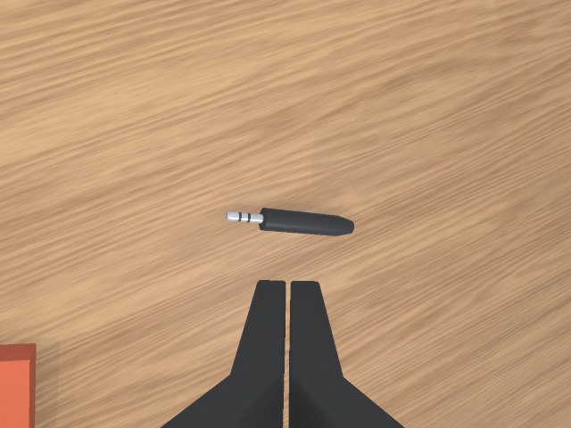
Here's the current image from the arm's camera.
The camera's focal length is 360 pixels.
- How much further away from here is point [220, 269] than point [188, 65]? Round it.
- approx. 3 cm
- Point [425, 427] and the plug at [295, 222]: which is further from the camera?
- point [425, 427]
- From where the camera stands, is point [533, 72] or point [40, 287] closer?
- point [40, 287]
- Is point [58, 235] at less than 6 cm from the camera?
- no
- Estimate the camera's range to point [121, 135]. Round it.
- approx. 11 cm
